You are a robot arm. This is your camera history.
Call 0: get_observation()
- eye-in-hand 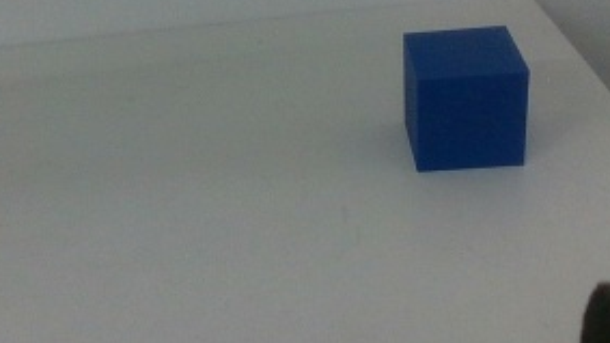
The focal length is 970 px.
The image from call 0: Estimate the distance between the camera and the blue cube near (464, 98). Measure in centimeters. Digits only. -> 44.3
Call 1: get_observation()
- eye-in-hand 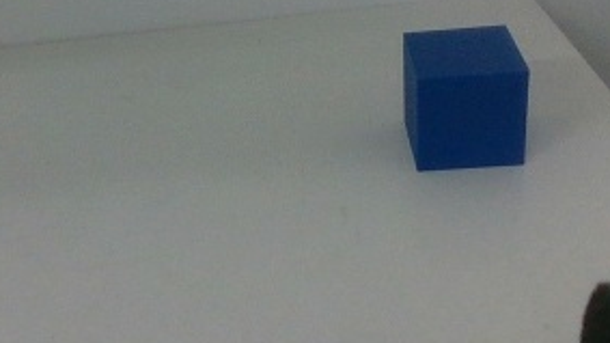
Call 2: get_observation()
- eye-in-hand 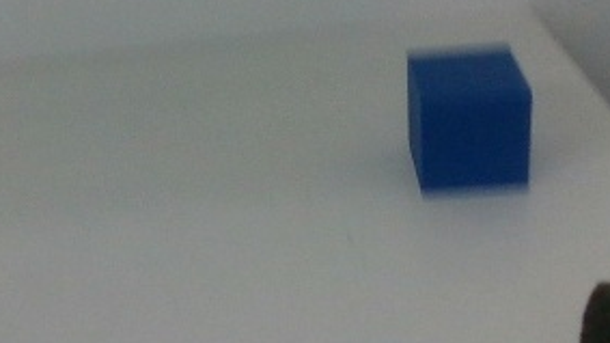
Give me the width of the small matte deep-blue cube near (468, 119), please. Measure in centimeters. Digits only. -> 5.3
